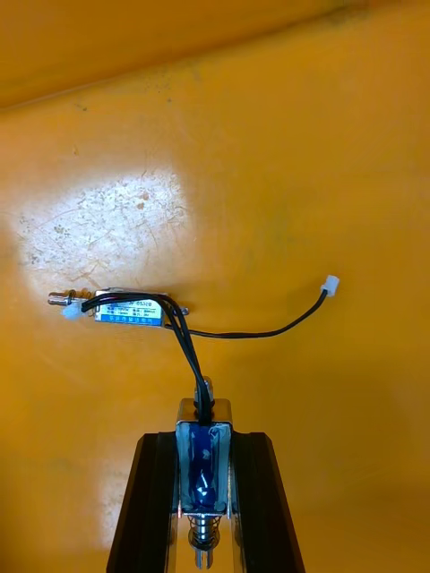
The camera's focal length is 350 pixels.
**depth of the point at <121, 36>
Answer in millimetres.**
133

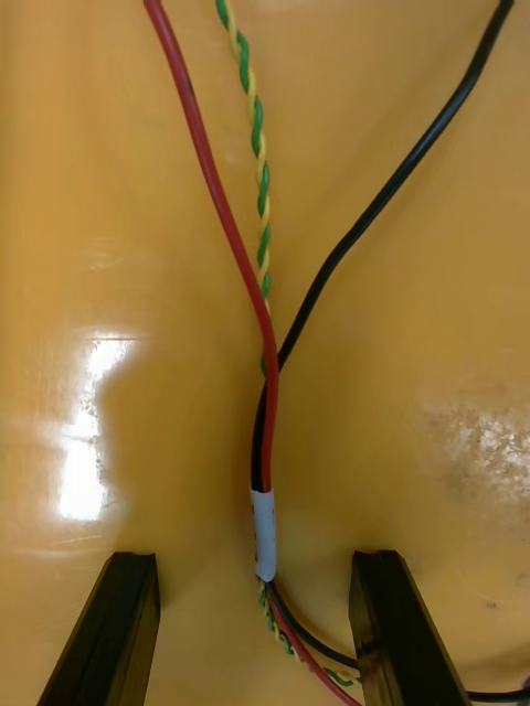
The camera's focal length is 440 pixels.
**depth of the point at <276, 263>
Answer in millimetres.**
78

